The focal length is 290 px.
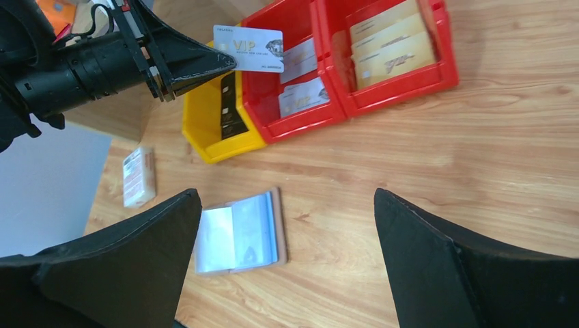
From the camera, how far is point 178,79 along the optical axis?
0.309 metres

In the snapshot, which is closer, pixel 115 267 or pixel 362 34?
pixel 115 267

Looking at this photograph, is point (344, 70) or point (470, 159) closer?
point (470, 159)

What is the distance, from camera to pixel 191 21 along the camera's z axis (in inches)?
25.99

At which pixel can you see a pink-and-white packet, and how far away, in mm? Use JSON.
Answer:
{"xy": [138, 176], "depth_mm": 573}

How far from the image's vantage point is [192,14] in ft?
2.192

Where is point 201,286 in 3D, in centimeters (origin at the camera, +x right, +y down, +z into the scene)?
(-13.1, 19.2, 45.1)

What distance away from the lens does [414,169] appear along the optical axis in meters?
0.319

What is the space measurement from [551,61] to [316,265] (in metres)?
0.318

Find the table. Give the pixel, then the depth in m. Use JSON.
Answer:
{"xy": [287, 195], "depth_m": 0.405}

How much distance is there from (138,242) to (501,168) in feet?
1.025

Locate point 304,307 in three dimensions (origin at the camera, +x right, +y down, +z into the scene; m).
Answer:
(0.022, 0.175, 0.352)

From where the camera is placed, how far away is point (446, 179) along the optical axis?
30.0 cm

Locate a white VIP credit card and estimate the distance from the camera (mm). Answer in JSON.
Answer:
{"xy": [248, 48], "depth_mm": 361}

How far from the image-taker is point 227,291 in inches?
16.62

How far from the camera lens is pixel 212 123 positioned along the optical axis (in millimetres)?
486

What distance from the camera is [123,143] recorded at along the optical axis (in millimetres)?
698

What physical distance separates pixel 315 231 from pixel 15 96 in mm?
337

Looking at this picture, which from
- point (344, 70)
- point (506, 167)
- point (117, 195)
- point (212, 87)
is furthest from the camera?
point (117, 195)

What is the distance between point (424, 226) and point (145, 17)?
0.335 metres
